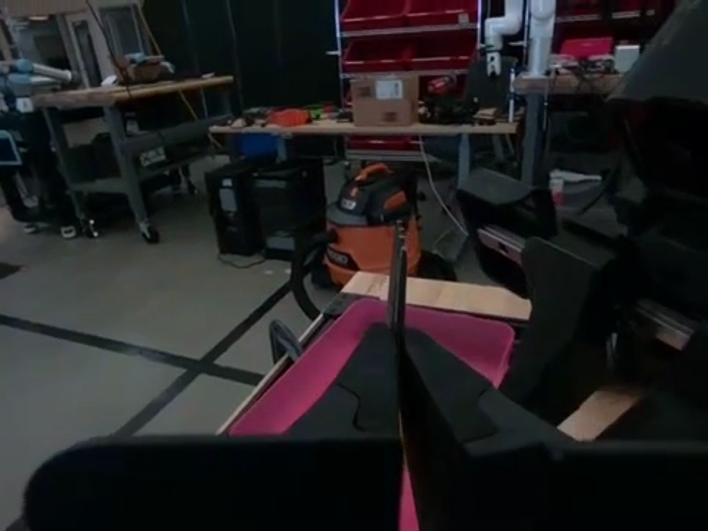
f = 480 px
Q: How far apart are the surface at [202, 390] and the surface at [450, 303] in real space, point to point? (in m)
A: Around 1.48 metres.
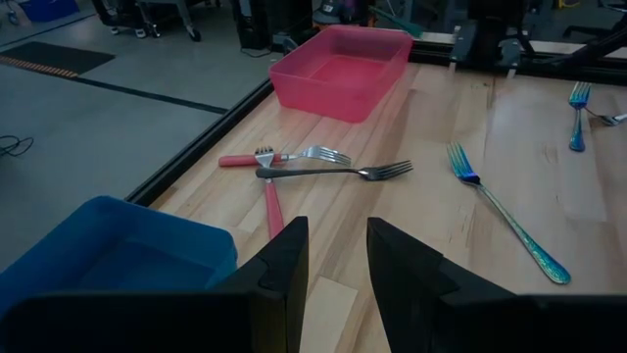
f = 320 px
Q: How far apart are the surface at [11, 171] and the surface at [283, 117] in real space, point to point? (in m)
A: Around 2.21 metres.
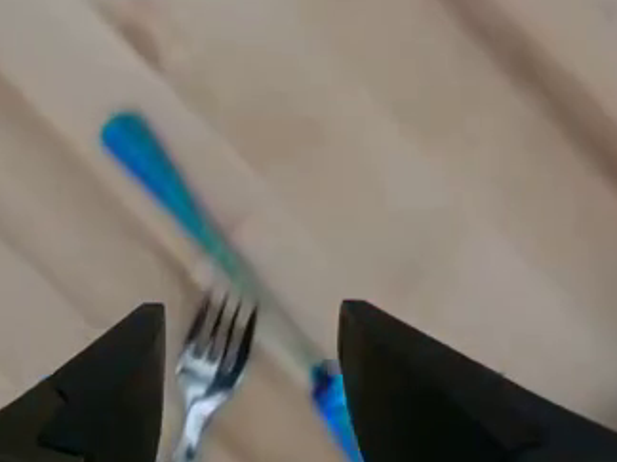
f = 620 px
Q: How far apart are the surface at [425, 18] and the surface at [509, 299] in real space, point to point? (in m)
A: Around 0.10 metres.
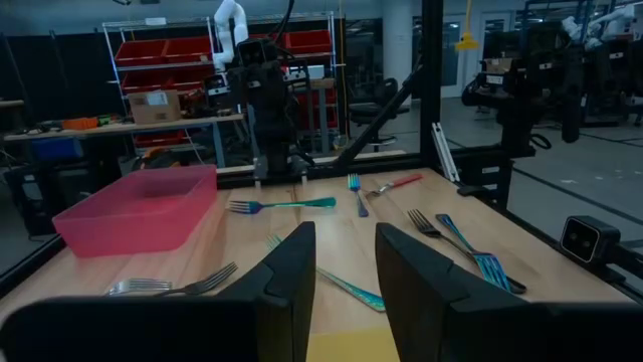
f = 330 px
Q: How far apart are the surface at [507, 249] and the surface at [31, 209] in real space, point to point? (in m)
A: Around 3.21 metres.
